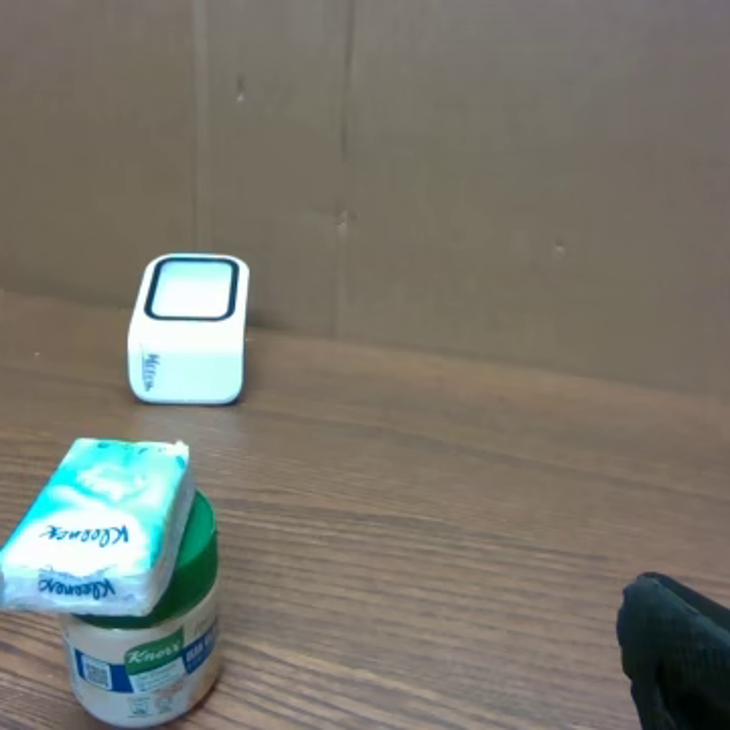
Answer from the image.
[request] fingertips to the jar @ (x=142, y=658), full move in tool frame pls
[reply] Move 6.3 centimetres to the left, 13.5 centimetres down and 10.8 centimetres forward.
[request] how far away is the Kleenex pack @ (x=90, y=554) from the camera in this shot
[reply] Looks like 21.1 centimetres.
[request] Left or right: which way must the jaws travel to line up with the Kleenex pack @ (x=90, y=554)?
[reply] Left.
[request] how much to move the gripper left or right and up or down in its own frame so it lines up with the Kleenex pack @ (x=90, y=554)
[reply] To line the gripper up with the Kleenex pack @ (x=90, y=554) in its own frame, it should move 7.0 centimetres to the left and 7.3 centimetres down.
